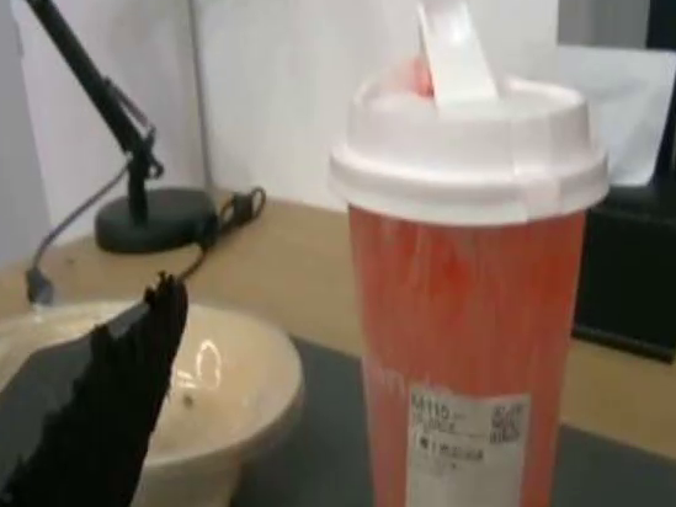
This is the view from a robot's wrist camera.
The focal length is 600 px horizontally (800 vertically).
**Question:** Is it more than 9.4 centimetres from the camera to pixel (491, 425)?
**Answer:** yep

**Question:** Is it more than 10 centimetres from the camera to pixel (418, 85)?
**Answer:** yep

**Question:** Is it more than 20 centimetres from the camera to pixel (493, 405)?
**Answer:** nope

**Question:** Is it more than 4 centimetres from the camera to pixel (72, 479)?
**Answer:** yep

